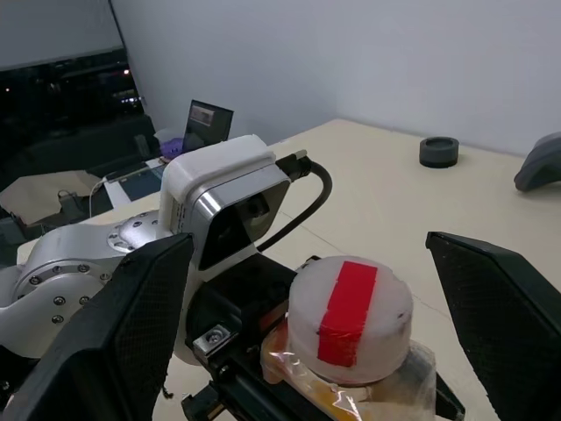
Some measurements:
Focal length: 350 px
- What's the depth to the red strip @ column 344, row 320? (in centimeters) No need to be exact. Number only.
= 9
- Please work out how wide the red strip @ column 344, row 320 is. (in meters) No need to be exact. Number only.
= 0.01
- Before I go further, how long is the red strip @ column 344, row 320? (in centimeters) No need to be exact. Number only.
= 3
